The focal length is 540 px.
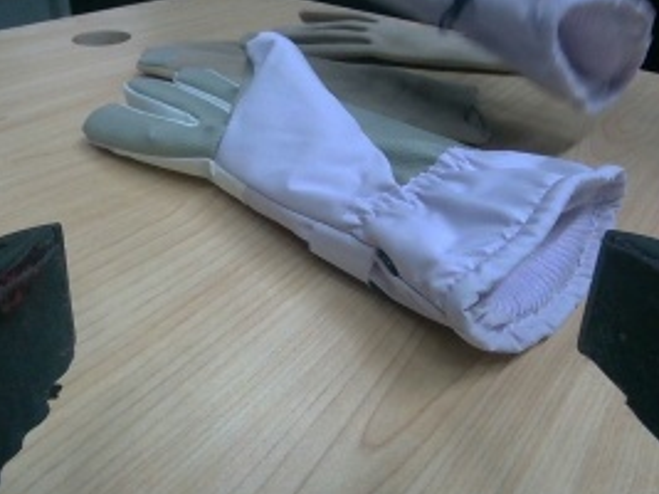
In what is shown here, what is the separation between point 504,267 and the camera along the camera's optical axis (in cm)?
16.6

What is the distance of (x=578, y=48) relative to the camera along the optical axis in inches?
10.61

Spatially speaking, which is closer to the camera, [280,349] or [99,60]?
[280,349]

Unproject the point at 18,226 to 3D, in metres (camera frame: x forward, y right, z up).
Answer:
(0.216, -0.133, 0.009)

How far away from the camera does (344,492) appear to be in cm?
13.8

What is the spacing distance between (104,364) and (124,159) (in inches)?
5.54

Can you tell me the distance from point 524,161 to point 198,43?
30.0 centimetres

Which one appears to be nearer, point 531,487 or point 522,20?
point 531,487

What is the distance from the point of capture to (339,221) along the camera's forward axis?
0.642 feet

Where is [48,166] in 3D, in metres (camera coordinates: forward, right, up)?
(0.258, -0.143, 0.041)

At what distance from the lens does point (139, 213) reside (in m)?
0.231

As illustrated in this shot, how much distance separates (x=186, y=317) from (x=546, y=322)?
122mm

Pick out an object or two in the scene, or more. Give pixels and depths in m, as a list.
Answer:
- lilac-and-grey fabric glove (346, 181): 0.202 m
- light wooden table (225, 416): 0.152 m

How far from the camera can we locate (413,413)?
0.160 meters

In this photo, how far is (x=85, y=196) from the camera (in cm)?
23.9

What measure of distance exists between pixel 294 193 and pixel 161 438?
101 millimetres

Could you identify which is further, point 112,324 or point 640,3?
point 640,3

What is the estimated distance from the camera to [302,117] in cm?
22.4
